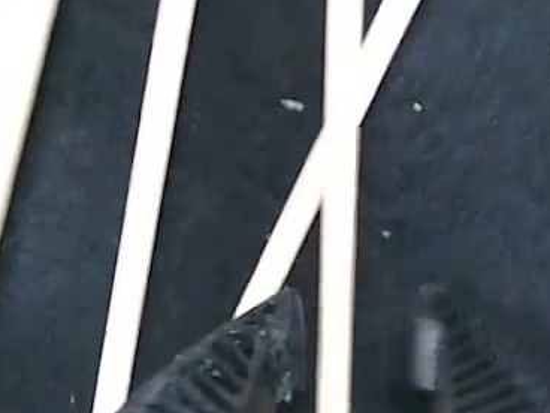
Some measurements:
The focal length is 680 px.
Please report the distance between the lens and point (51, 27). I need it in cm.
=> 13.5 cm
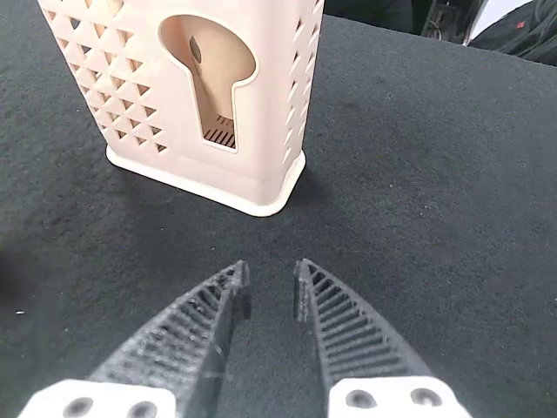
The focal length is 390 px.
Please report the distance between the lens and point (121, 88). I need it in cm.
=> 22.7 cm
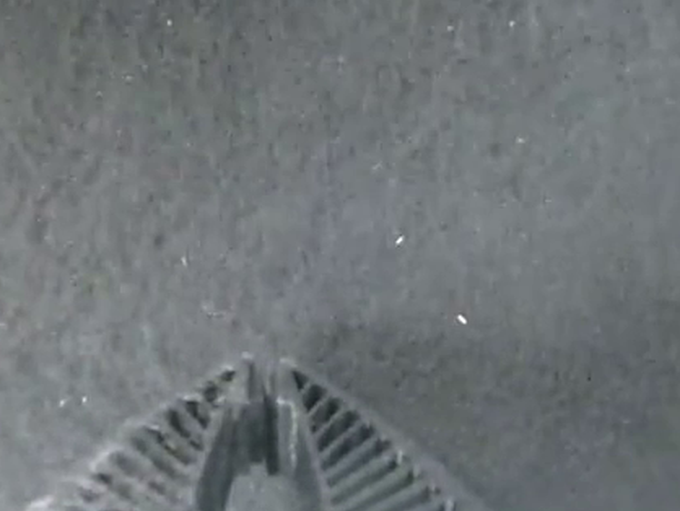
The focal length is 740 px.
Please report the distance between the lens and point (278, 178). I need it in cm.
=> 14.3 cm
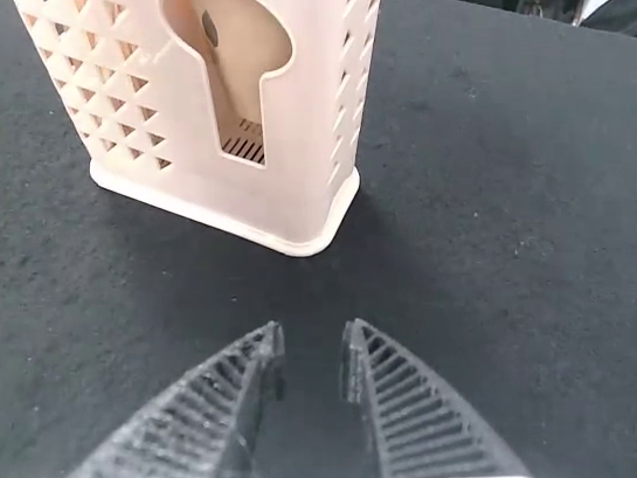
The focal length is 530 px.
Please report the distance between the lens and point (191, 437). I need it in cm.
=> 9.3 cm
